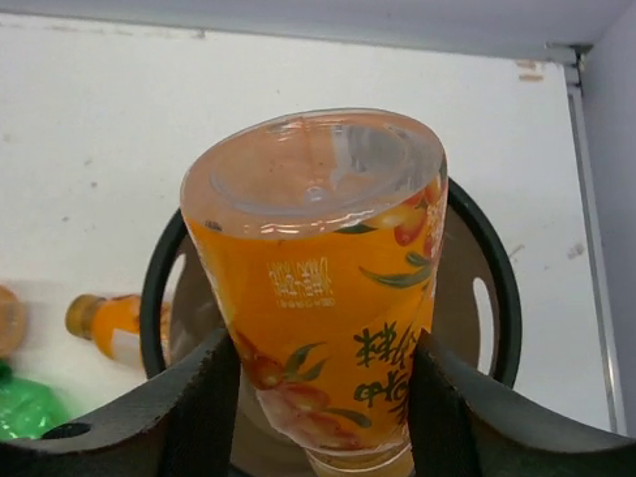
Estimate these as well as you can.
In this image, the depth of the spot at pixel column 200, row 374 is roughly 4.0 inches.
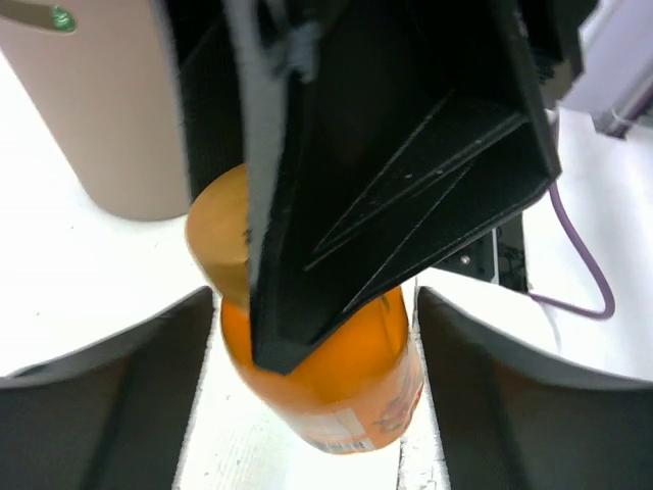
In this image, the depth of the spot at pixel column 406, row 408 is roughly 5.7 inches.
